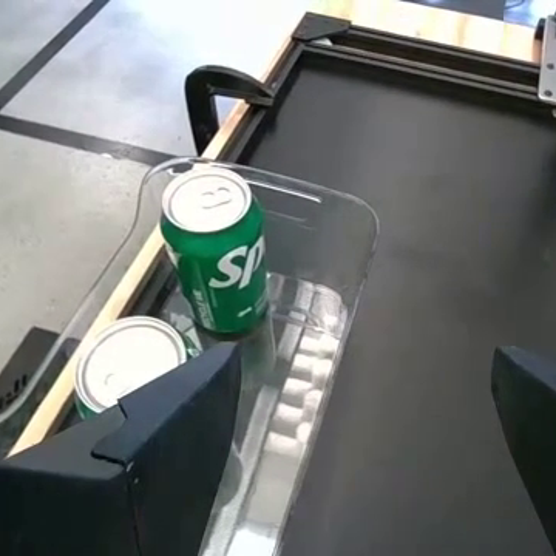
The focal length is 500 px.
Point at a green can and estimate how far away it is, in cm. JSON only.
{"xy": [213, 213], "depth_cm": 30.3}
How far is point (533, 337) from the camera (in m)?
0.411
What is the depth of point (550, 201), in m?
0.495
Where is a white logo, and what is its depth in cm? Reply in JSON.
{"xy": [237, 272], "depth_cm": 32.5}
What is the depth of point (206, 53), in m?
1.974
